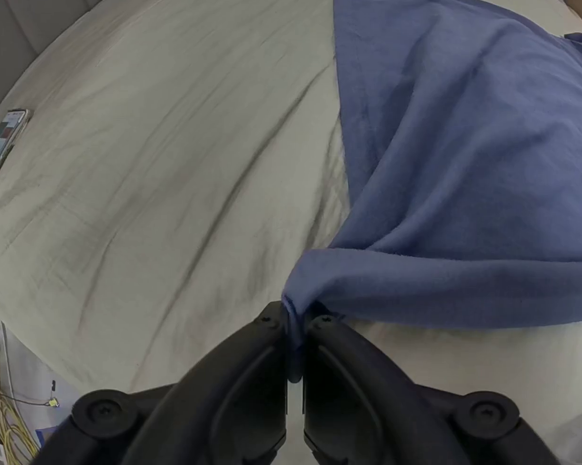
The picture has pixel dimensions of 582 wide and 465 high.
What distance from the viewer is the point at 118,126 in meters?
0.180

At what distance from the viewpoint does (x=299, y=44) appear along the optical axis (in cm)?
20.3

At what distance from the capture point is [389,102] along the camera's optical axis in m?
0.170

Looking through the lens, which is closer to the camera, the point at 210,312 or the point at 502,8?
the point at 210,312

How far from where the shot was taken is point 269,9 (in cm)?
23.2

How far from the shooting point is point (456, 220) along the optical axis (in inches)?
5.43

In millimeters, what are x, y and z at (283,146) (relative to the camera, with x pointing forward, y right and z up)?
(164, -5, 55)

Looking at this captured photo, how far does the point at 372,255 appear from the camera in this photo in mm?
124

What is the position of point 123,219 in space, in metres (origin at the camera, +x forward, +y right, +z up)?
(0.152, -0.107, 0.005)

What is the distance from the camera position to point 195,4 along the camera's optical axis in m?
0.252

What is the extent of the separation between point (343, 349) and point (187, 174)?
0.137 meters

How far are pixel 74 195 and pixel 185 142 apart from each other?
3.89 inches

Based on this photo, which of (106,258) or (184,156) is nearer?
(106,258)

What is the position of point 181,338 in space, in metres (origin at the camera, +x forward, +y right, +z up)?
(0.130, -0.057, -0.058)

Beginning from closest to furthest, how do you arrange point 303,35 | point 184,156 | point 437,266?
point 437,266 < point 184,156 < point 303,35

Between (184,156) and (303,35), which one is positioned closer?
(184,156)

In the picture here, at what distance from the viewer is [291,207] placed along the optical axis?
15.0 centimetres

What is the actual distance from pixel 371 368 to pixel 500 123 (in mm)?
194

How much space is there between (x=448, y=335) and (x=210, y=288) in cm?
13.4

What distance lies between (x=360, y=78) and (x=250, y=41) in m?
0.115

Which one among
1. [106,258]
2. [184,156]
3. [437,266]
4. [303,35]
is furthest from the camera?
[303,35]

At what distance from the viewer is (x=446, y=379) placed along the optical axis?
12.6 centimetres

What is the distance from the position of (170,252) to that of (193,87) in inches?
5.42
